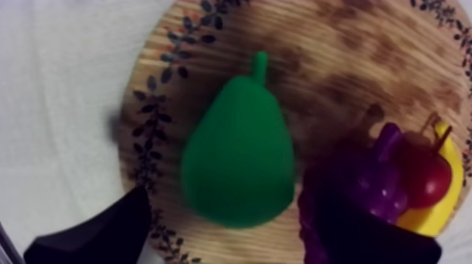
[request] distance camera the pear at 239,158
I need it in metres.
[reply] Approx. 0.125m.
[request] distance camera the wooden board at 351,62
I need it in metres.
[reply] Approx. 0.158m.
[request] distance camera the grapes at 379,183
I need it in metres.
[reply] Approx. 0.136m.
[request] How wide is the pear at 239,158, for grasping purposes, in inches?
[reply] Approx. 2.2in.
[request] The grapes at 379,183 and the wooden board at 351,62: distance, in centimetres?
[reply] Approx. 7.6cm.
